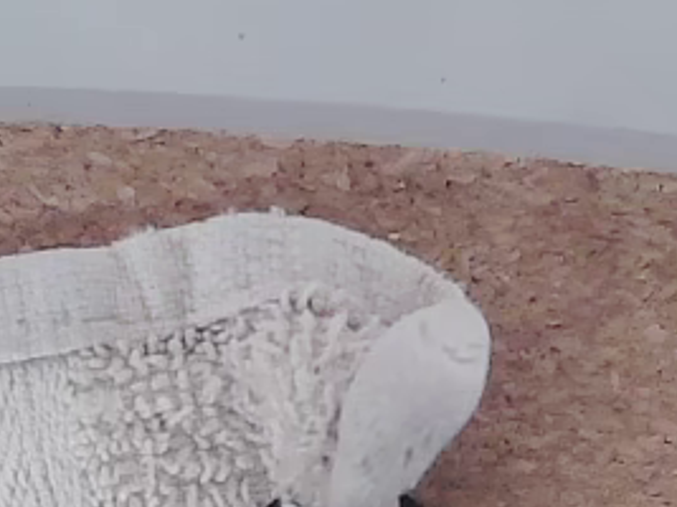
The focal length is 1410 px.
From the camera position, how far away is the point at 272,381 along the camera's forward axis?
0.400ft

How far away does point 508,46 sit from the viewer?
127mm

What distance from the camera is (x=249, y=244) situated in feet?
0.40

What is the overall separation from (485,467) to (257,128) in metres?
0.04

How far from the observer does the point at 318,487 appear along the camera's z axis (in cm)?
12.2

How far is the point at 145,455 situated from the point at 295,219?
2.5 cm

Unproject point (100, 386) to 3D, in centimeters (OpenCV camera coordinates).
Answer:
(-2.1, 1.2, 12.2)

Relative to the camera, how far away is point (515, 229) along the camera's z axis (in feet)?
0.41

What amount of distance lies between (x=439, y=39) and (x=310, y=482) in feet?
0.14

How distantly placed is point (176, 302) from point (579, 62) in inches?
1.68

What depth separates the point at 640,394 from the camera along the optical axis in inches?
4.82

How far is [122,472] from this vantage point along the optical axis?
12.2cm

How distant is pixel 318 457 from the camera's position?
4.78 inches

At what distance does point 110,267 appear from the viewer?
0.12 meters

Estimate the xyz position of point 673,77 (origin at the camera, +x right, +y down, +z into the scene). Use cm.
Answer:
(3.1, -1.7, 12.7)

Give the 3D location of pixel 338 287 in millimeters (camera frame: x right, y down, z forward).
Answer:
(0, 3, 122)

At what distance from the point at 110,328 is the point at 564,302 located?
1.58 inches

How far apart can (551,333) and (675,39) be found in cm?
3.1
